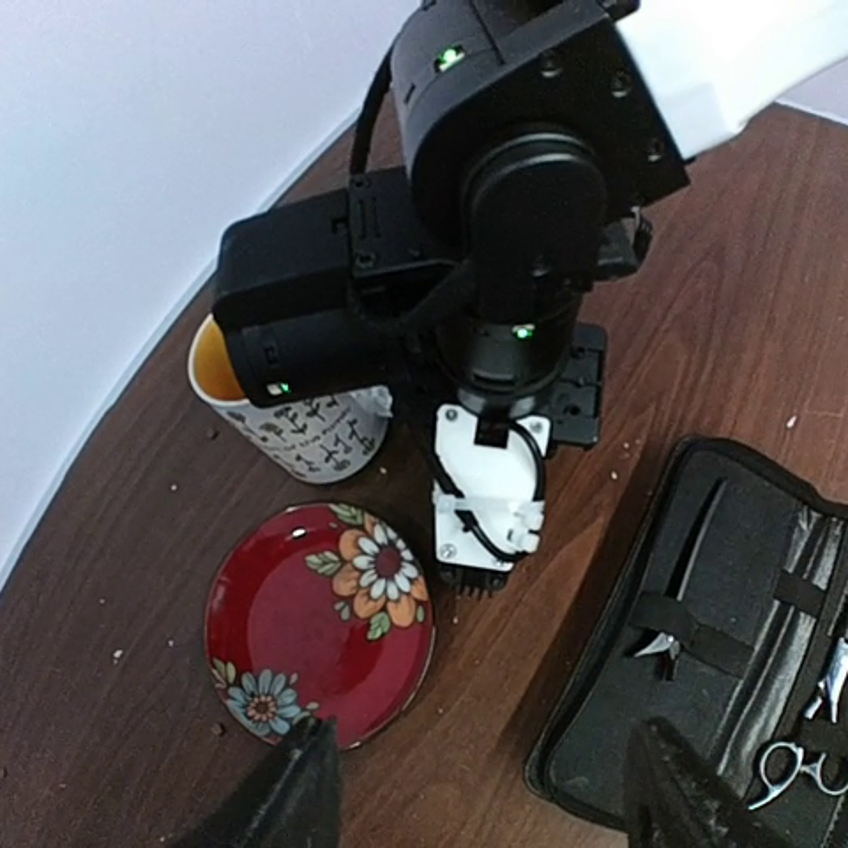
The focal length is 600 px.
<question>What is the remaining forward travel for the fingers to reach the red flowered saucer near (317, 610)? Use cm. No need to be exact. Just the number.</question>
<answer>21</answer>
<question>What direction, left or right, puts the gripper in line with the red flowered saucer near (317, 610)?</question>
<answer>left</answer>
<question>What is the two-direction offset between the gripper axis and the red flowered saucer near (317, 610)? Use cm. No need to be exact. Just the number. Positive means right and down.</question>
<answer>-10, 16</answer>
